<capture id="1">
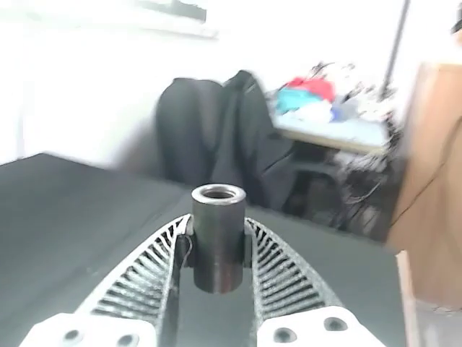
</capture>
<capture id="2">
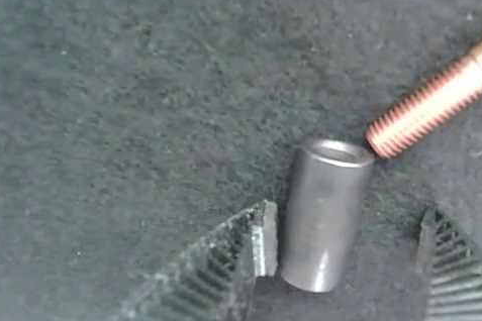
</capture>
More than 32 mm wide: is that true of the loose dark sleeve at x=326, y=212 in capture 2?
nope
